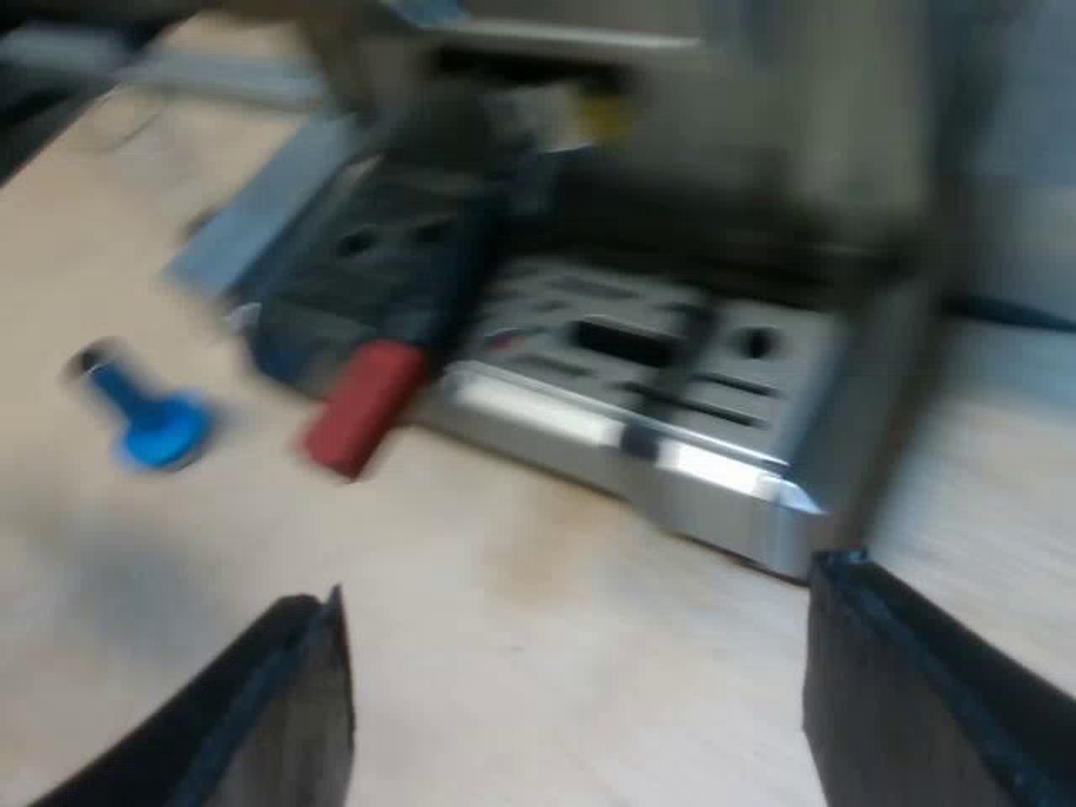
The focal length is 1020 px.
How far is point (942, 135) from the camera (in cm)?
39.9
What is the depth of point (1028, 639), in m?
0.381
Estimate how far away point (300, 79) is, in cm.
69.9
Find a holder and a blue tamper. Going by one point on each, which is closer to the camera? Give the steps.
Holder: pixel (715, 379), depth ≈ 41.7 cm
Blue tamper: pixel (152, 421), depth ≈ 53.3 cm
Comparison: 41.7 < 53.3
Answer: holder
